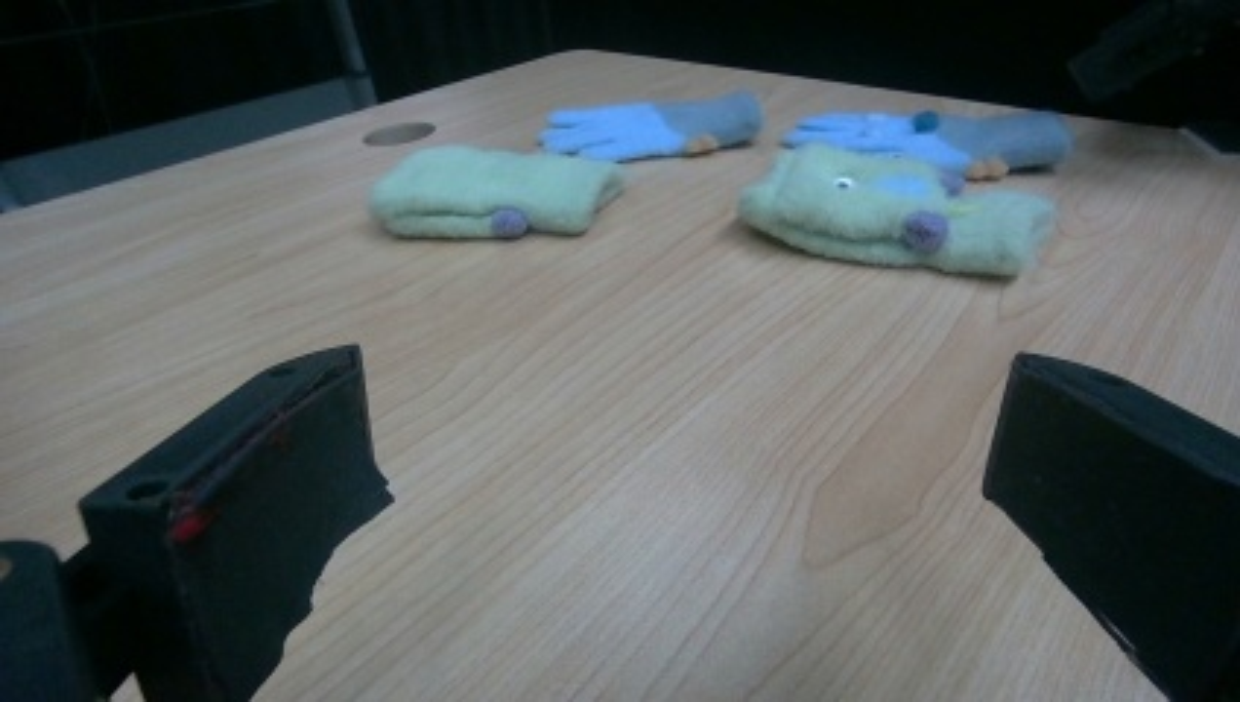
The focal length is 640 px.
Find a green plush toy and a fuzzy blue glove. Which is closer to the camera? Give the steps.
Green plush toy: pixel (875, 212), depth ≈ 24.9 cm
Fuzzy blue glove: pixel (639, 130), depth ≈ 37.7 cm
Comparison: 24.9 < 37.7
Answer: green plush toy
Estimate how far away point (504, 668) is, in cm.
13.3
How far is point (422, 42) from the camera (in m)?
1.516
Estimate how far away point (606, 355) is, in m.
0.218
